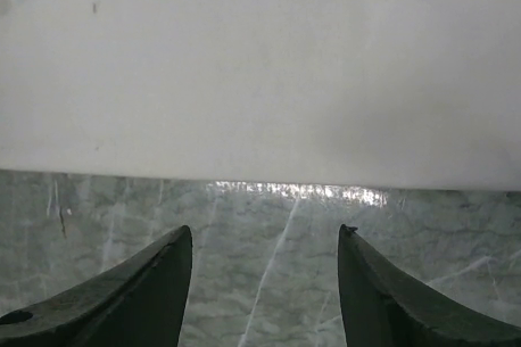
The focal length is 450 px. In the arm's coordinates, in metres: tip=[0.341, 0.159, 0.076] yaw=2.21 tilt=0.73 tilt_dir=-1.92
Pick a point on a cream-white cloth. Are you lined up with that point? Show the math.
Cream-white cloth: at (397, 49)
Going straight down, the gripper lands at: (328, 190)
Gap right in the picture ≈ 0.028 m
Gap up in the picture ≈ 0.061 m
Picture right, in the arm's axes = (cos(yaw), sin(yaw)) = (cos(2.21), sin(2.21)) = (-0.597, 0.803)
Picture up, in the arm's axes = (-sin(yaw), cos(yaw)) = (-0.803, -0.597)
Move = gap right × picture right + gap up × picture up = 0.028 × (-0.597, 0.803) + 0.061 × (-0.803, -0.597) = (-0.066, -0.014) m
New position = tip + move = (0.341, 0.159) + (-0.066, -0.014) = (0.275, 0.145) m
Length of the move = √((-0.066)² + (-0.014)²) = 0.067 m
Lined up (within 0.02 m)? 0.067 ≥ 0.02, so no
